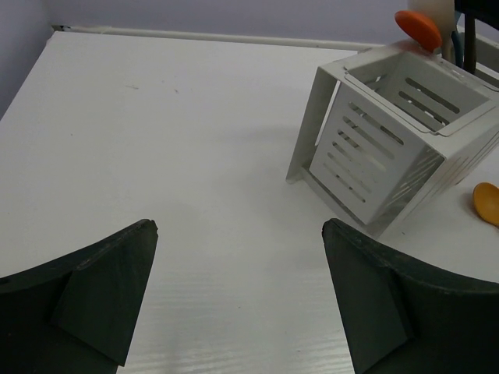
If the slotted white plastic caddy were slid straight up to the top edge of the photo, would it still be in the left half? no
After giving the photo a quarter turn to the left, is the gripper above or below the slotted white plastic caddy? below
